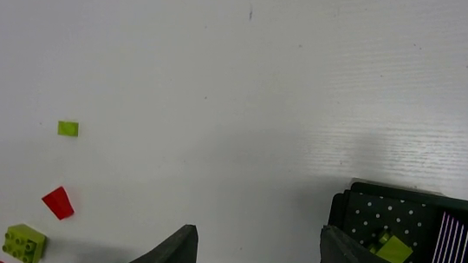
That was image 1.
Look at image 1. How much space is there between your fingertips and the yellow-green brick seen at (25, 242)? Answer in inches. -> 14.4 in
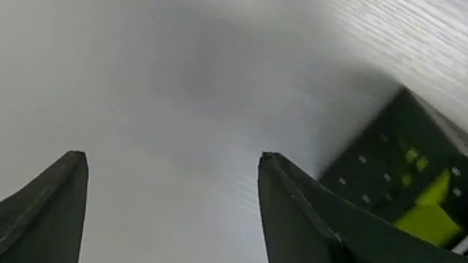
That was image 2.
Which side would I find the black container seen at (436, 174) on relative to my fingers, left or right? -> right
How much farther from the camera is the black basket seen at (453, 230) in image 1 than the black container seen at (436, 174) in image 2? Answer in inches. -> 1.3 in
